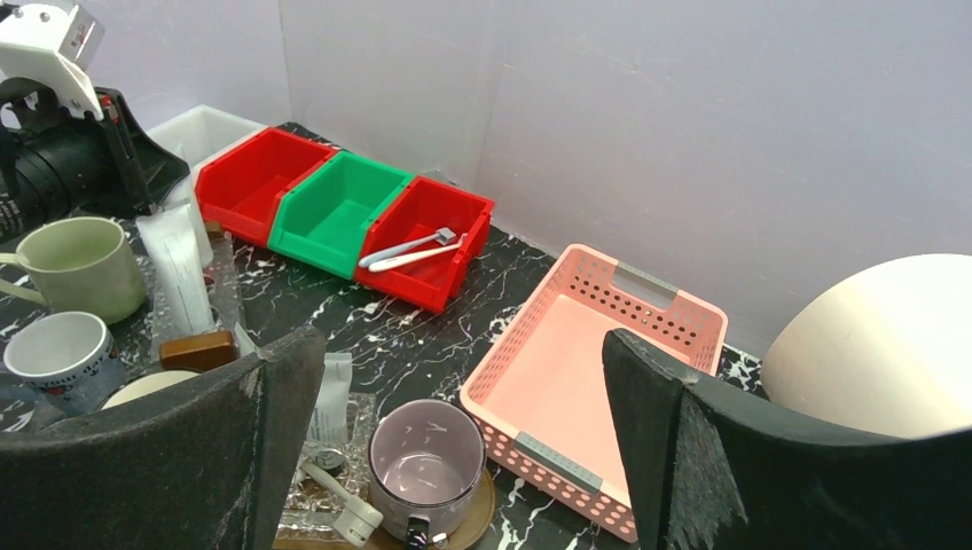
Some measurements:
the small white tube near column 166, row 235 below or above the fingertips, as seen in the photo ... above
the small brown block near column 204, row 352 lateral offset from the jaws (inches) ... left by 10
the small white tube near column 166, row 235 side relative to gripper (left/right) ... left
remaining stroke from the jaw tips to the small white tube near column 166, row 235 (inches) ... 9
